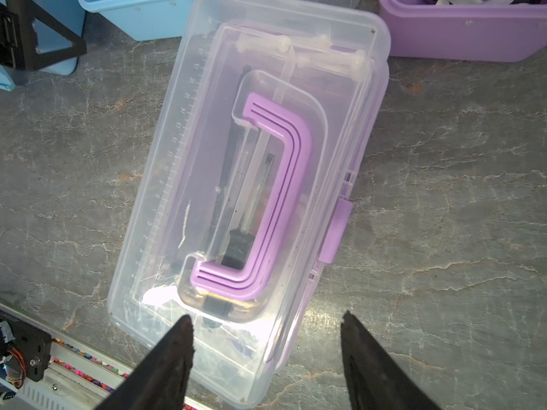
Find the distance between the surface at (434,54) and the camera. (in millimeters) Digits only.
229

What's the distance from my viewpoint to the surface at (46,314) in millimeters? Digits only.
357

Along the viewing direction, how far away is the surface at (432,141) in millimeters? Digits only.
241

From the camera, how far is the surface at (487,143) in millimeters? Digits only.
231

